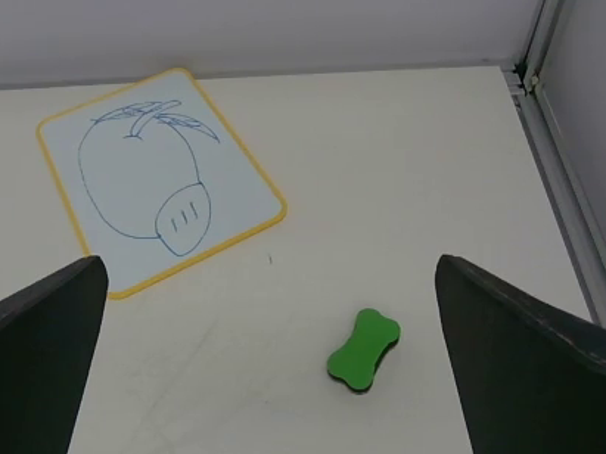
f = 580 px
Measured along the approach axis, the fingertips are short of the green eraser block by 12.4 centimeters.
Lining my fingers up with the green eraser block takes a sideways move of 7.0 centimeters right.
